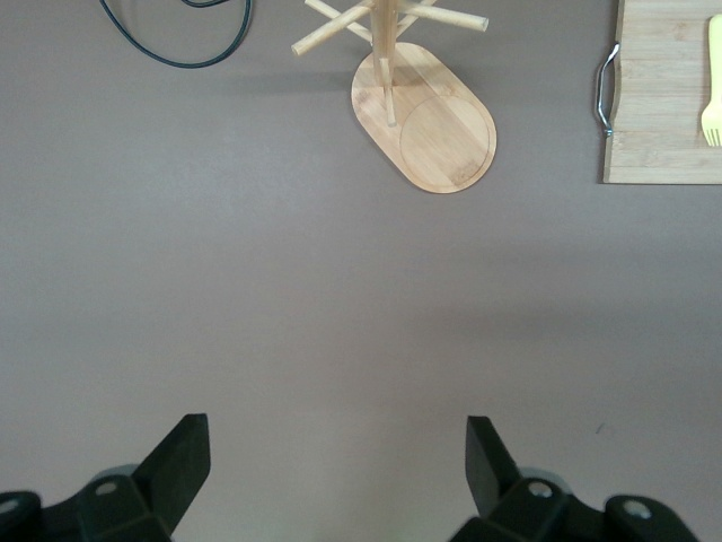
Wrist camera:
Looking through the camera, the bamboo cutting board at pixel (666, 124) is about 56.7 centimetres away.
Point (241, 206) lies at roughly 61.9 centimetres from the camera.
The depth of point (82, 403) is 67.1 centimetres.
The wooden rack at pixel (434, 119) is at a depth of 58.3 centimetres.
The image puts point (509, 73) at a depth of 58.1 centimetres.
